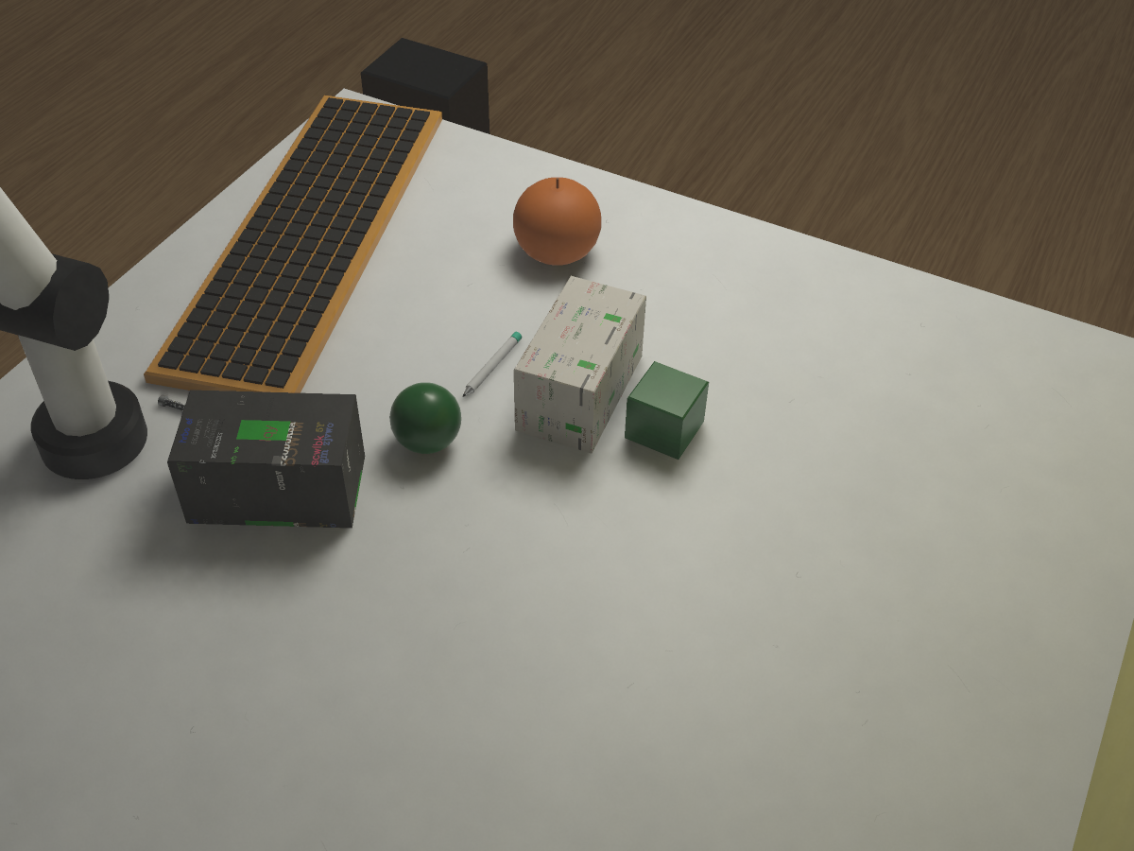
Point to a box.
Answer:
(579, 364)

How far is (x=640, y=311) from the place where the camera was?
3.492 feet

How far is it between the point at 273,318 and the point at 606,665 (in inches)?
17.38

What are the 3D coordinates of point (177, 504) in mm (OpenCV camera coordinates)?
(-301, 61, 1001)

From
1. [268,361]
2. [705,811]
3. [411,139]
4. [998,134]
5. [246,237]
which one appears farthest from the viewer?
[998,134]

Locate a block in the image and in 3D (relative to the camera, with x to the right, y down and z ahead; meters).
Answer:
[665, 409], at (0.077, -0.012, 1.010)

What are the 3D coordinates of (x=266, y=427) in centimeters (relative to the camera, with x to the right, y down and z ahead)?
(-22.3, 0.2, 96.0)

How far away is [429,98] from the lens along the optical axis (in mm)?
2614

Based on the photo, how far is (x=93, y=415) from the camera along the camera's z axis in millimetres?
993

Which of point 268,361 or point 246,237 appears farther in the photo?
point 246,237

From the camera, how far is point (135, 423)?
1016 mm

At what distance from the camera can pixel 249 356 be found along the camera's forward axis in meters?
1.090

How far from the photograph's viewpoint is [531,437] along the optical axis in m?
1.054

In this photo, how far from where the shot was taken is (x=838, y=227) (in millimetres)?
2663

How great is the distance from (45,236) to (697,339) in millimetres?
1901

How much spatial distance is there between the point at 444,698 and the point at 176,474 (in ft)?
0.849

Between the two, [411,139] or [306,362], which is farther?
[411,139]

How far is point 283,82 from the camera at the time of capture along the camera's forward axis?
300.9cm

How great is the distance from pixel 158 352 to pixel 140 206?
1.716m
